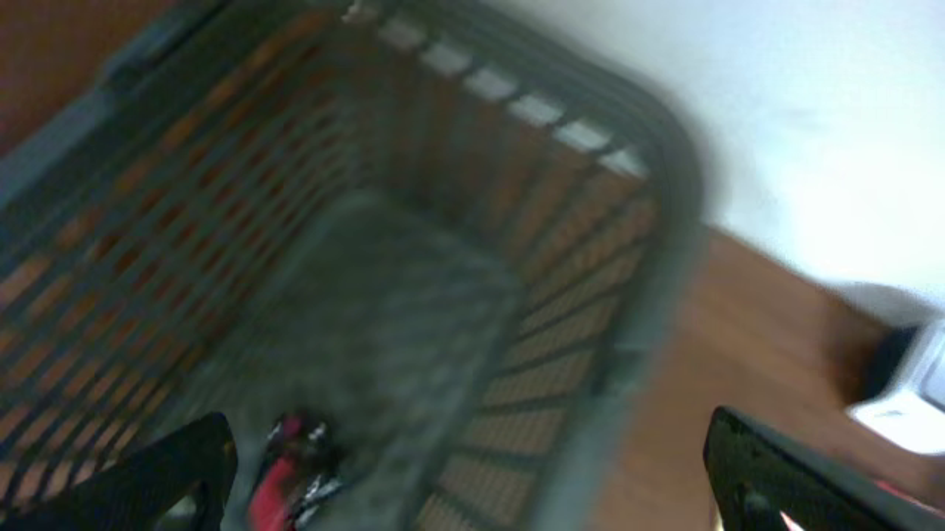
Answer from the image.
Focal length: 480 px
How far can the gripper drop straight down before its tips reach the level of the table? 39.3 cm.
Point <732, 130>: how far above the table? 12.9 cm.
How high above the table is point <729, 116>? 14.1 cm.
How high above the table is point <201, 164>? 20.1 cm.
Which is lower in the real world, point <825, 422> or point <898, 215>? Point <825, 422>.
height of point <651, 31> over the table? 18.2 cm.
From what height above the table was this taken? 49.3 cm.
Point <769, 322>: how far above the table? 0.0 cm.
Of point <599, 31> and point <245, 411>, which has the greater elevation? Point <599, 31>.
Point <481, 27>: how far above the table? 27.3 cm.
